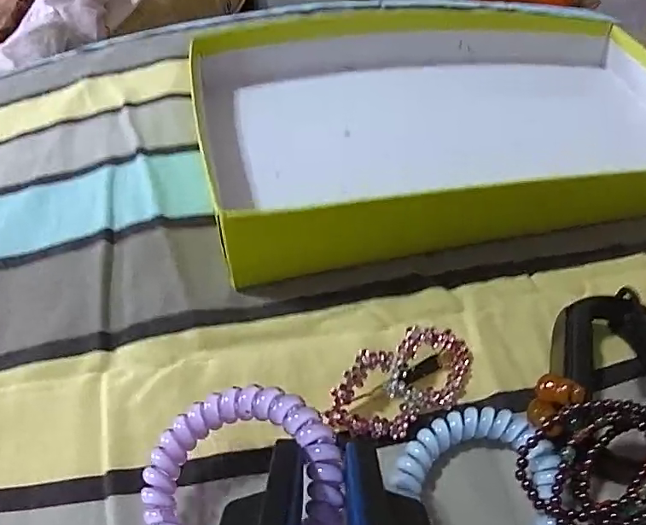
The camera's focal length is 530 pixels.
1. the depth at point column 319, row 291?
180 mm.
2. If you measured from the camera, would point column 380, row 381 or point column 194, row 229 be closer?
That's point column 380, row 381.
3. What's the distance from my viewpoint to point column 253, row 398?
It's 129 mm away.
